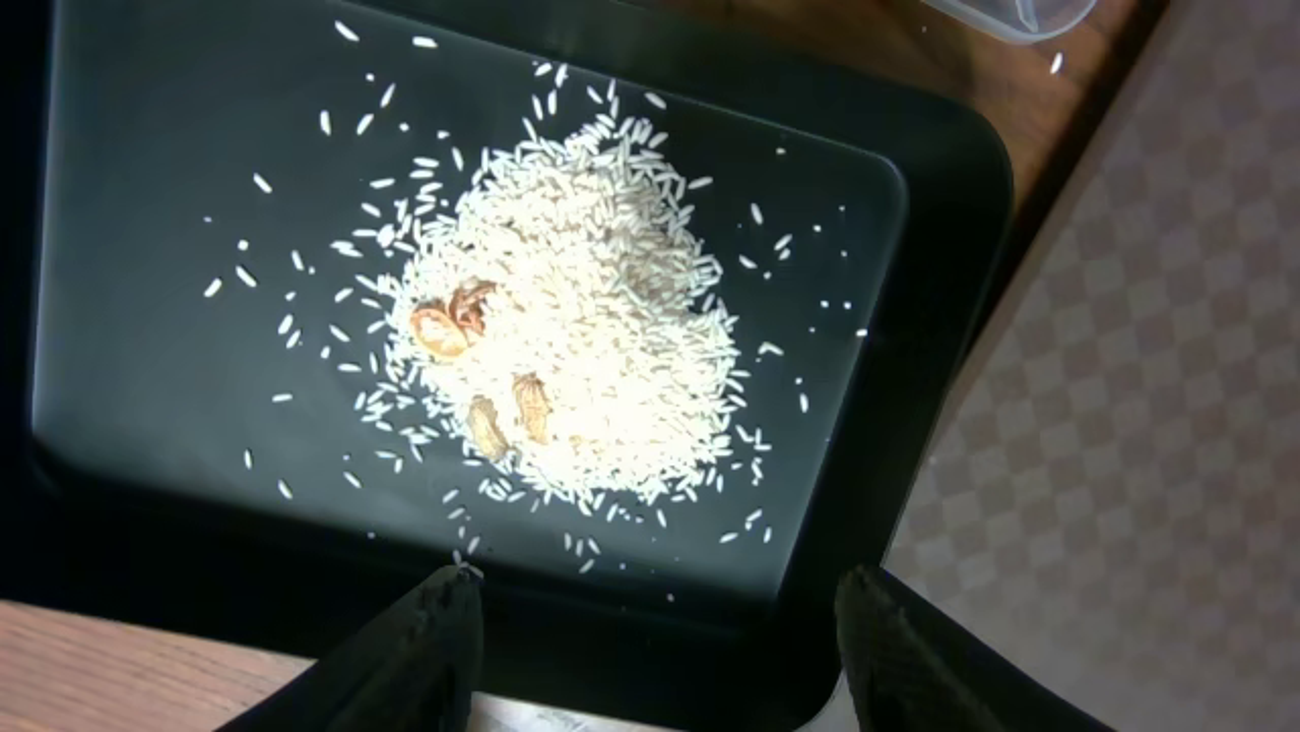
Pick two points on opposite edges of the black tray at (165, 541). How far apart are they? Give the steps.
Physical size ≈ 26.4 cm
Edge pixels: (20, 242), (931, 422)
Size in the image = √((931 − 20)² + (422 − 242)²) = 929 px
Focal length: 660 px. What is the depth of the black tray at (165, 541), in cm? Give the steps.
Depth = focal length × physical size ÷ size in the image = 660 × 26.4 ÷ 929 = 18.8 cm
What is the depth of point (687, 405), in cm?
20.7
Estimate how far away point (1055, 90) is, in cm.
19.5
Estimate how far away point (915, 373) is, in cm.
18.5
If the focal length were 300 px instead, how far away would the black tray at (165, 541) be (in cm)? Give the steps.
Depth = focal length × physical size ÷ size in the image = 300 × 26.4 ÷ 929 = 8.5 cm
